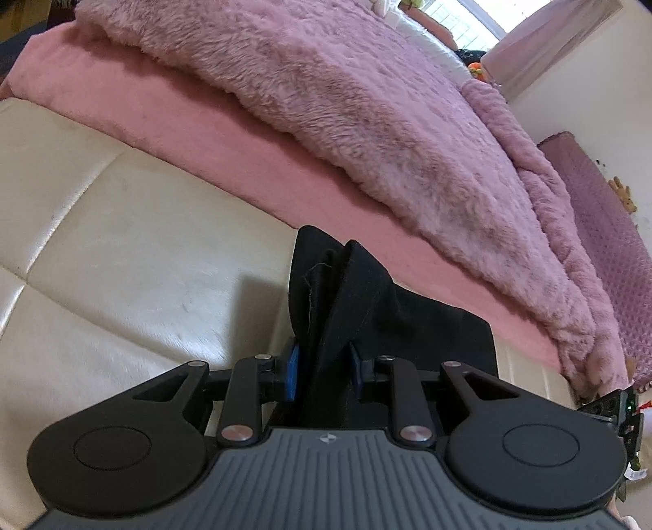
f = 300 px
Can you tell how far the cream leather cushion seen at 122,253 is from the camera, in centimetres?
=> Maybe 19.1 cm.
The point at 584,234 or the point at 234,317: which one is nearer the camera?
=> The point at 234,317 is closest.
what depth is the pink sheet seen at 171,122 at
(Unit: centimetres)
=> The pink sheet seen at 171,122 sits about 24.9 cm away.
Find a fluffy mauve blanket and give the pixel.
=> 367,122
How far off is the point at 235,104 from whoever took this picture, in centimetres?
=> Close to 27.7 cm.
